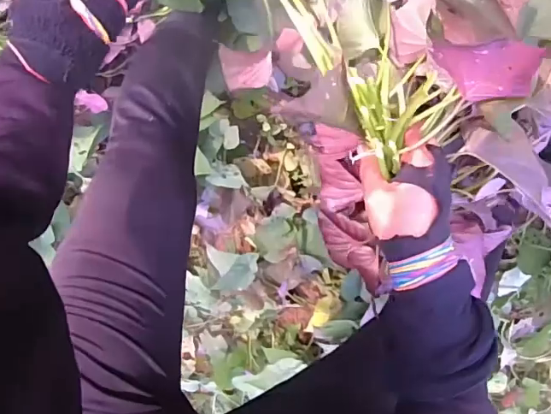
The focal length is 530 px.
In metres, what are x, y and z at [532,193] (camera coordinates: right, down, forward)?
(0.221, -0.010, 0.417)

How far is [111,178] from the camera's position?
0.497 metres

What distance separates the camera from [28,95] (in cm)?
29.3

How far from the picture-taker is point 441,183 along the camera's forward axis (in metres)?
0.368

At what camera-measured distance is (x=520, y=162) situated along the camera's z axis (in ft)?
1.346

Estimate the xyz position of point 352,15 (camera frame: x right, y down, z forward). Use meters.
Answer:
(0.065, -0.168, 0.440)

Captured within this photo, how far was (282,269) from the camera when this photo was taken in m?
1.106

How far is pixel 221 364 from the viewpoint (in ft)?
4.912

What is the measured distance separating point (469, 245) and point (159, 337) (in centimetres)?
30.2

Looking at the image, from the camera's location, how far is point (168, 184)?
511 mm

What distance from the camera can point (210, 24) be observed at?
70.0 cm

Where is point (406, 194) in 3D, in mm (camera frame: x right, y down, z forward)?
(93, -9, 366)

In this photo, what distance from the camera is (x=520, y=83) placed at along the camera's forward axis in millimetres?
309

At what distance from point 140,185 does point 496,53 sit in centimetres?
33.6
